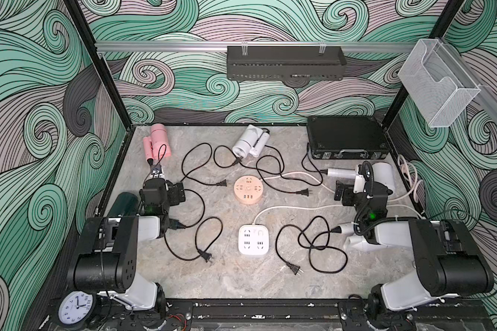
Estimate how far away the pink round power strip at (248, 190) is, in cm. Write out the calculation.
Edge pixels: (237, 179), (258, 200)
Actual size: about 10.7 cm
Size in the image = sqrt((258 - 237)^2 + (200 - 179)^2) = 30 px
Focal length: about 270 px
Depth = focal length * actual size / size in the image = 270 * 10.7 / 30 = 96.3 cm
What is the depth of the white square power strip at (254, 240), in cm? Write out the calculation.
Edge pixels: (238, 240), (269, 240)
Actual size: about 10.1 cm
Size in the image = 269 - 238 = 31 px
Depth = focal length * actual size / size in the image = 270 * 10.1 / 31 = 88.0 cm
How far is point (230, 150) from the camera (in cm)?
112.4
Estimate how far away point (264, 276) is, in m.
0.823
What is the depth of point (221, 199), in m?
0.991
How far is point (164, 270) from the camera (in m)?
0.836
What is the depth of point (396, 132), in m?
1.192
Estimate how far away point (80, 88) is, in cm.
92.9
